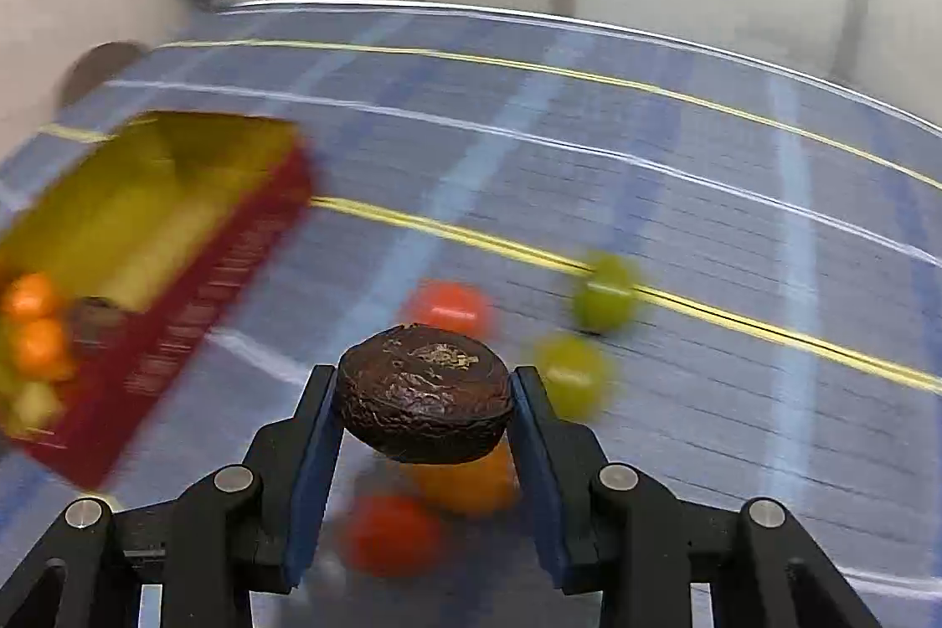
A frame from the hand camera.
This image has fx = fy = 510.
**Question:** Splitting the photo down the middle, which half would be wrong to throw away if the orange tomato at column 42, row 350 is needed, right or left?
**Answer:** left

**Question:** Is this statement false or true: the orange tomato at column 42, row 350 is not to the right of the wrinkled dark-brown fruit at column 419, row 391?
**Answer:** true

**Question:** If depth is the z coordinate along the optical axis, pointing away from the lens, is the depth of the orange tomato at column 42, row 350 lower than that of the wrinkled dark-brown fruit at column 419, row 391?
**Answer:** no

